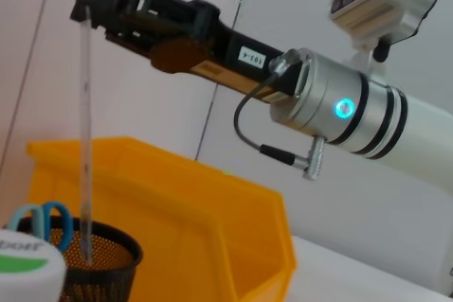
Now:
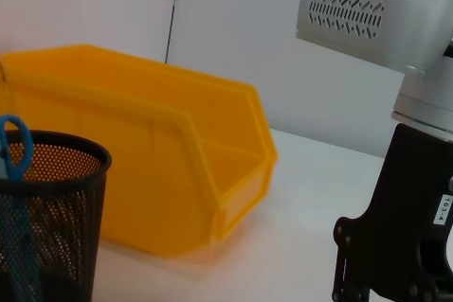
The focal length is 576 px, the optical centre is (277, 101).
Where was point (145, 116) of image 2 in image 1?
[177, 214]
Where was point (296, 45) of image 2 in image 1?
[323, 154]
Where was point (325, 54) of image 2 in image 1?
[351, 166]
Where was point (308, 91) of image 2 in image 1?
[331, 200]
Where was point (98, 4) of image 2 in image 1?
[142, 99]
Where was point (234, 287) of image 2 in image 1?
out of view
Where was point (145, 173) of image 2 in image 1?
[169, 269]
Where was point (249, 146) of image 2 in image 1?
[270, 252]
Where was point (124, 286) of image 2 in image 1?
out of view
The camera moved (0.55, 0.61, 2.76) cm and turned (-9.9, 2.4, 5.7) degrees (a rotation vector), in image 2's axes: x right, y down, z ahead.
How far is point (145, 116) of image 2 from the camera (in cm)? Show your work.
Match in image 1: (177, 214)
Lens distortion: small
Corrected for the turn = (177, 214) rotated by (9.9, -2.4, -5.7) degrees = (161, 124)
Shift in x = 161 - 145 = 16 px
Pixels from centre = 161 - 277 = -116 px
Depth = (focal length * move right - pixels from centre * move ahead) / shift = (576 * 0.55 - (-116) * 2.76) / 16 = (316.8 - (-320.16)) / 16 = 636.96 / 16 = 39.8 cm
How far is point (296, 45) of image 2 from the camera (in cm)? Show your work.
Match in image 1: (323, 154)
Lens distortion: small
Corrected for the turn = (323, 154) rotated by (9.9, -2.4, -5.7) degrees = (299, 51)
Shift in y = 51 - 45 = 6 px, too small to triangulate
Depth: about 83.0 cm
